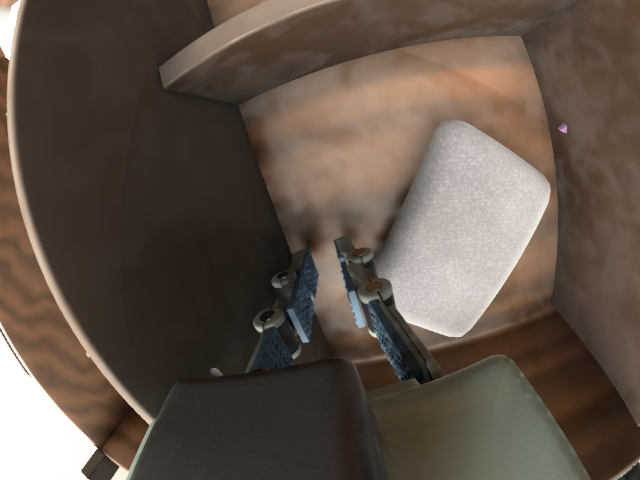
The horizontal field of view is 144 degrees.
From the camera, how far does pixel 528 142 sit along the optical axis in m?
0.148

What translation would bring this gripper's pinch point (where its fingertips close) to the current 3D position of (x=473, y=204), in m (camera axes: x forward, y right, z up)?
(-0.026, 0.098, 0.044)

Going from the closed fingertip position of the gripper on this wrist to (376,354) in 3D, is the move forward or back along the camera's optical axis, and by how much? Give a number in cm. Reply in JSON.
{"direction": "forward", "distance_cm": 7.5}

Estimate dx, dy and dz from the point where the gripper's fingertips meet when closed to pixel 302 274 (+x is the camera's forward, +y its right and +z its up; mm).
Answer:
(-14, -14, -1)

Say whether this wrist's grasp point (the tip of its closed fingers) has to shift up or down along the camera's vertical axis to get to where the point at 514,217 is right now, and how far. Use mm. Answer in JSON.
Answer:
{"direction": "up", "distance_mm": 37}

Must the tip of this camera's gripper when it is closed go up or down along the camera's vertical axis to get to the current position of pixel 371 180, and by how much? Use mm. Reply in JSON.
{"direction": "up", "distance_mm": 66}

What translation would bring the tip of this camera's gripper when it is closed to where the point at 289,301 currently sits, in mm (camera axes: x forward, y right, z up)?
(-47, -19, -10)

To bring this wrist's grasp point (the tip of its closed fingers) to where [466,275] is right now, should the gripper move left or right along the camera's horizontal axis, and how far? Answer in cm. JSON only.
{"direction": "right", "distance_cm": 10.3}

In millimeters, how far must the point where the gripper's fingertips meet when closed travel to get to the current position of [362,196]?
65

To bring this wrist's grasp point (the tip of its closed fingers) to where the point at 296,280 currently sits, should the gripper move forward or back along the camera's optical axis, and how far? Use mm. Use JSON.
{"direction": "back", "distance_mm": 27}

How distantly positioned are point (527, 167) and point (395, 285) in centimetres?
13.1

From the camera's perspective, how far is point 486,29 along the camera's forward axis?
11.0cm

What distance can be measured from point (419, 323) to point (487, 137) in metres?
0.148

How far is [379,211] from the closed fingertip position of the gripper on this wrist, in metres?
0.065

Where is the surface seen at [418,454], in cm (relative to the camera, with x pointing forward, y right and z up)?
(2.9, 1.6, -3.5)

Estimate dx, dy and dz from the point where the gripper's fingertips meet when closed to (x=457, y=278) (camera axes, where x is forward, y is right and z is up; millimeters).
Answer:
(-6, 97, -7)

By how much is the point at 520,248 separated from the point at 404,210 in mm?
97

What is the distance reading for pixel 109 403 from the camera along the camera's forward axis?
0.700 feet

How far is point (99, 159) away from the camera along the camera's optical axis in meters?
0.064

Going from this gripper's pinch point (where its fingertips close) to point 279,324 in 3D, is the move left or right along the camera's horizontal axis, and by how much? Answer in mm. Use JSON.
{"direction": "left", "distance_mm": 22}
